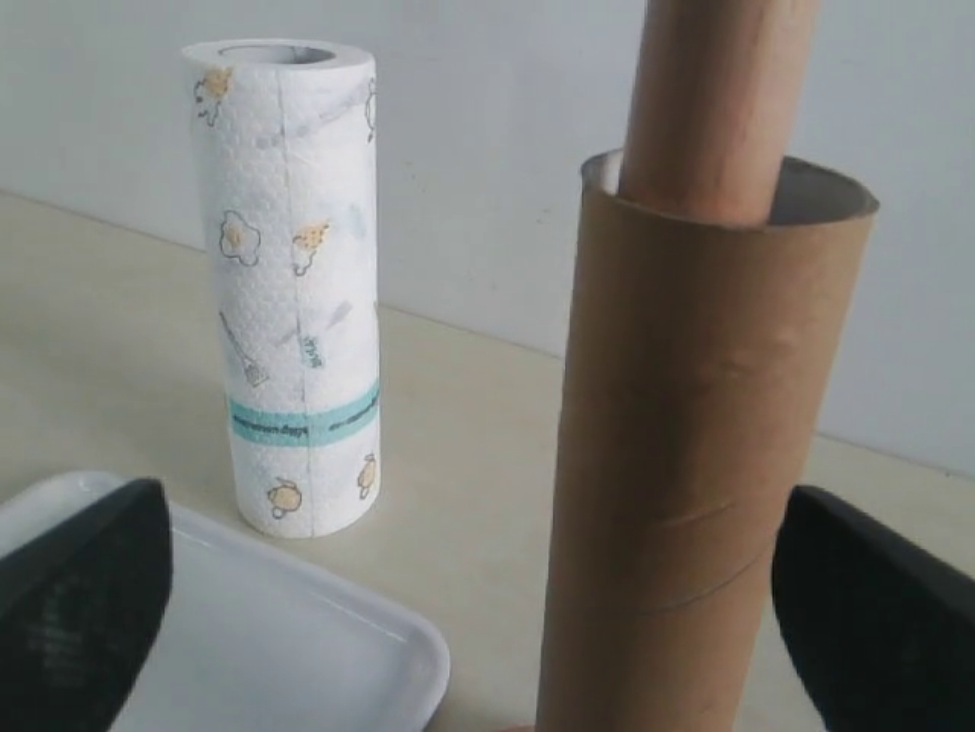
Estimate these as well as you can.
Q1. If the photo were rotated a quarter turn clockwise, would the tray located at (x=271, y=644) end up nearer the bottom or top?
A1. top

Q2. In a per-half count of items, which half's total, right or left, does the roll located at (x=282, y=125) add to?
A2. left

